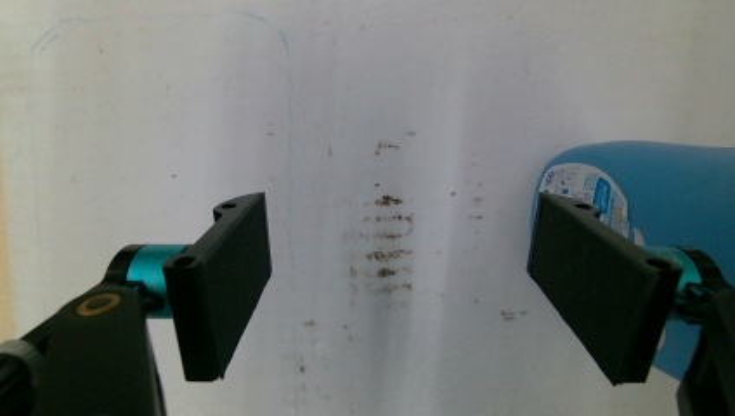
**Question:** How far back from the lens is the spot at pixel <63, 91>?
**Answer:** That's 24.7 cm.

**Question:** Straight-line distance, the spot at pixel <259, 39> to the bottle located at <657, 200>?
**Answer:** Just about 22.2 cm.

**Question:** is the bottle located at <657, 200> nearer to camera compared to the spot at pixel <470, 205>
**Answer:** yes

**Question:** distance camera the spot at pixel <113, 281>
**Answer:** 7.7 cm, roughly.

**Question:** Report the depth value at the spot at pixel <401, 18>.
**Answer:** The camera is 22.4 cm from the spot at pixel <401, 18>.

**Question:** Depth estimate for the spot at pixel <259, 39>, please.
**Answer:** Approximately 23.3 cm.

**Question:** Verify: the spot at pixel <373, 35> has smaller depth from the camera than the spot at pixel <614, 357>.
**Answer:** no

